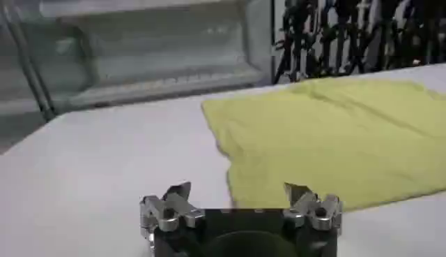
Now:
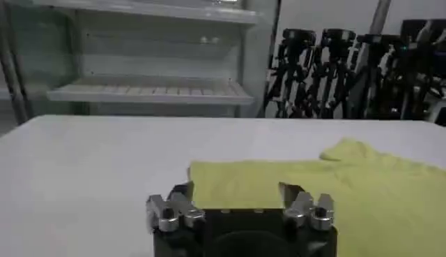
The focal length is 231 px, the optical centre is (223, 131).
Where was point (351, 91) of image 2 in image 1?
[366, 50]
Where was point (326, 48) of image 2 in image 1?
[332, 9]
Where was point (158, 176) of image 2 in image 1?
[170, 146]
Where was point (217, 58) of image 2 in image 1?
[221, 41]
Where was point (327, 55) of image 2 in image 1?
[334, 16]
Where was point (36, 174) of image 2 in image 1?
[65, 158]
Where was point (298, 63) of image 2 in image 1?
[304, 30]
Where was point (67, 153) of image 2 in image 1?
[89, 139]
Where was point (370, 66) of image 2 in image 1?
[384, 20]
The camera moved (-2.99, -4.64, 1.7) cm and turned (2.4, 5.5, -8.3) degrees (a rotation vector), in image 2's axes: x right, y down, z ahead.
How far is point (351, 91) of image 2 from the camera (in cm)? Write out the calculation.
Match in image 1: (366, 50)
Lens distortion: small
With the camera's turn undone = (366, 50) rotated by (-2.4, -5.5, 8.3) degrees = (344, 83)
Shift in y = 83 − 91 = -8 px, too small to triangulate
Depth by eye ≈ 148.9 cm
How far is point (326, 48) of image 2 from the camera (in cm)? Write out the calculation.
Match in image 1: (332, 9)
Lens distortion: small
With the camera's turn undone = (332, 9) rotated by (-2.4, -5.5, 8.3) degrees = (319, 40)
Shift in y = 40 − 48 = -8 px, too small to triangulate
Depth by eye ≈ 132.4 cm
